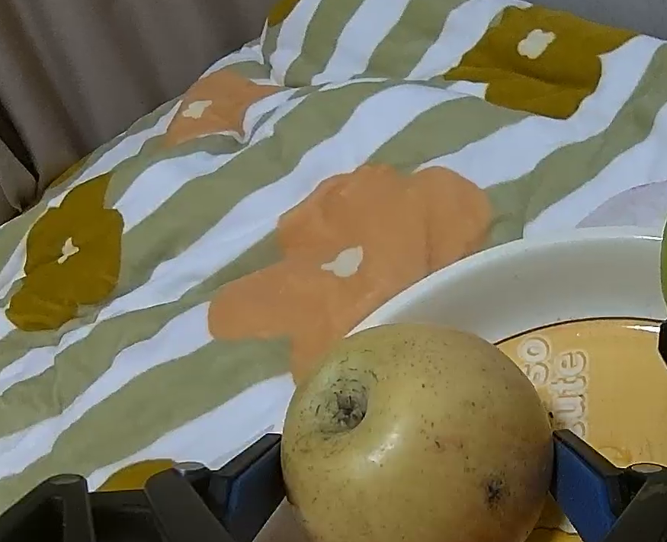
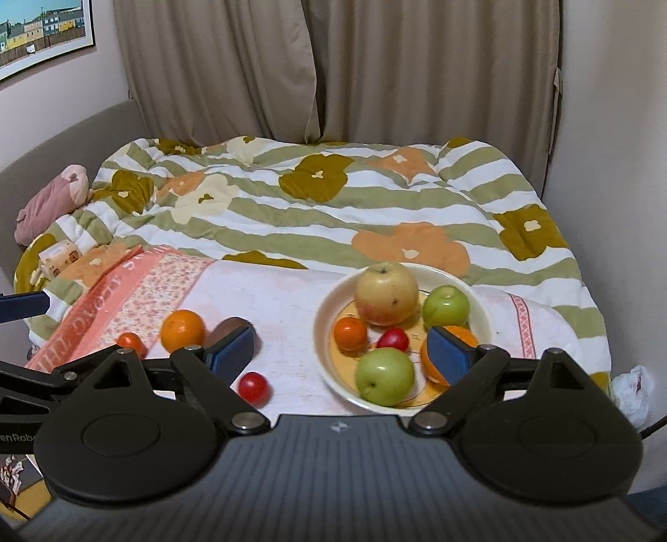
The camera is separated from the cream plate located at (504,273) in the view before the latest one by 18.4 cm.
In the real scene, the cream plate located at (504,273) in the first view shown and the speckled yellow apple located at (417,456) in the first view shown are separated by 9.0 cm, point to point.
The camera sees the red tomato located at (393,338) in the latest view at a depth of 30.8 cm.
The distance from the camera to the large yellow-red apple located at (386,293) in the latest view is 31.9 cm.
